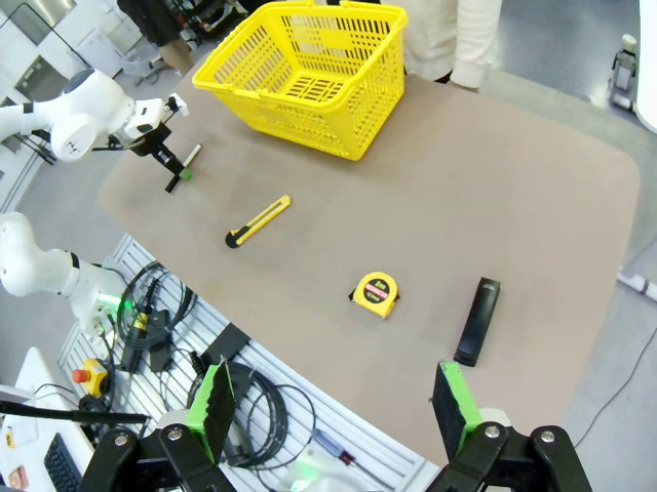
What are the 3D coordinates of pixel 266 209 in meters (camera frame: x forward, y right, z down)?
(0.674, -0.114, -0.082)

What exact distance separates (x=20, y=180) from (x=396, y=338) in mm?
4298

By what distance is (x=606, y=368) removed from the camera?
109.2cm

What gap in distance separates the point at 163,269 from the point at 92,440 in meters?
0.53

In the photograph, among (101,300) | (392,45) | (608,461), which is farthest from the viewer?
(608,461)

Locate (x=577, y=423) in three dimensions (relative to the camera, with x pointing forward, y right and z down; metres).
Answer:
(1.062, 0.919, 0.628)

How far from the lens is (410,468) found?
569mm

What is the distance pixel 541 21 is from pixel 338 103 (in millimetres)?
2306

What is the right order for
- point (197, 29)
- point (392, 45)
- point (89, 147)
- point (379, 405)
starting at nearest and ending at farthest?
point (379, 405) → point (392, 45) → point (89, 147) → point (197, 29)

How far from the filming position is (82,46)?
9.200 feet

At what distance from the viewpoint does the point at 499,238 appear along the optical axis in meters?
0.53

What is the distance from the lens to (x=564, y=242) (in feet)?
1.60

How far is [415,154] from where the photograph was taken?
2.055ft

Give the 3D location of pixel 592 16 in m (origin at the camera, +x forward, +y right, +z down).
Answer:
(1.700, 1.805, -1.625)

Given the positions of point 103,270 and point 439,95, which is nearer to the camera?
point 439,95

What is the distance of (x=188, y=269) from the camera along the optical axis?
2.293ft

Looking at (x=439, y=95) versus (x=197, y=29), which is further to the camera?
(x=197, y=29)

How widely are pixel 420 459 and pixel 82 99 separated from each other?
2.876 feet

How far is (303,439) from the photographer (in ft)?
2.12

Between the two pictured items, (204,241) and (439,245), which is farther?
(204,241)

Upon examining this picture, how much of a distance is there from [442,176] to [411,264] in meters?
0.16

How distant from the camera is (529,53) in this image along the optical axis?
5.687 ft

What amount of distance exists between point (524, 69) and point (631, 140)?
2.360 ft
